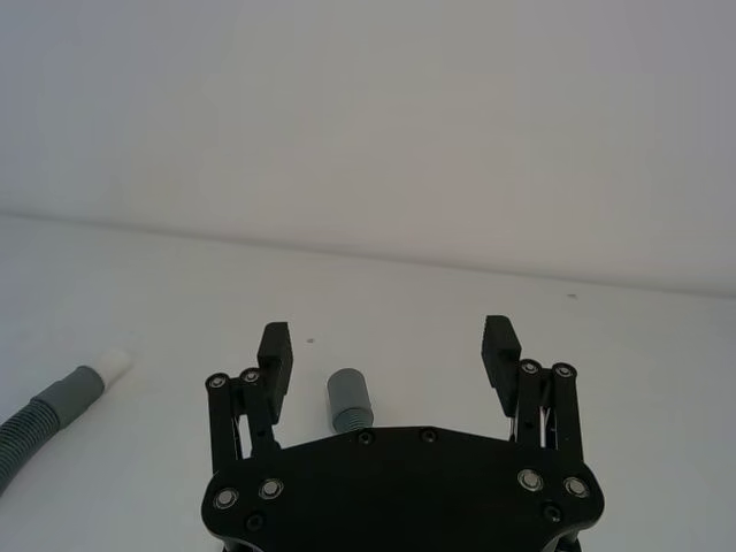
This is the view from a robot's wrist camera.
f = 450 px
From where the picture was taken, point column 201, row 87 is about 44.0cm away.
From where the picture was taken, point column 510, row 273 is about 47.4cm away.
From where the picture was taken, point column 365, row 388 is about 29.6cm away.
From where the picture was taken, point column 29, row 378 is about 32.5cm away.
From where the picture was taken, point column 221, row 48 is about 41.5cm away.
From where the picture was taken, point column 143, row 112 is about 46.7cm away.
